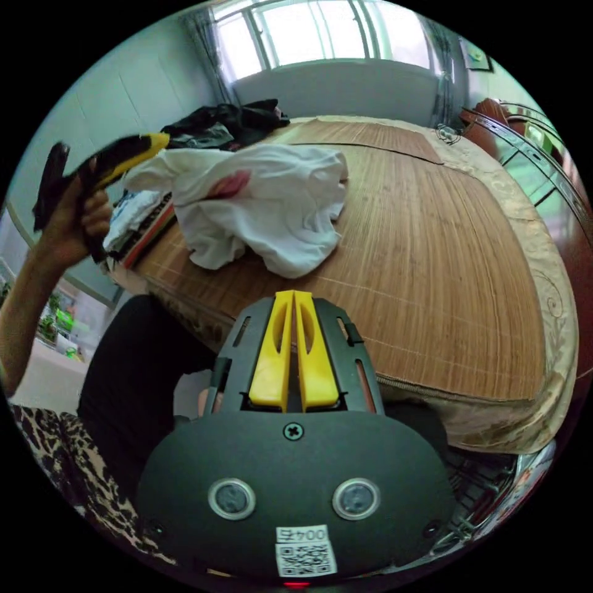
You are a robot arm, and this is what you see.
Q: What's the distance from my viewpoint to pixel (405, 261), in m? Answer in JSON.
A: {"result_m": 0.252}
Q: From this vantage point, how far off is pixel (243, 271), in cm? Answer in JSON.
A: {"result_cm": 29.8}
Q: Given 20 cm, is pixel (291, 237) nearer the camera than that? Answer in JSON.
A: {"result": false}
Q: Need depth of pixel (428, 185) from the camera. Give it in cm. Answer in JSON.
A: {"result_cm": 34.8}
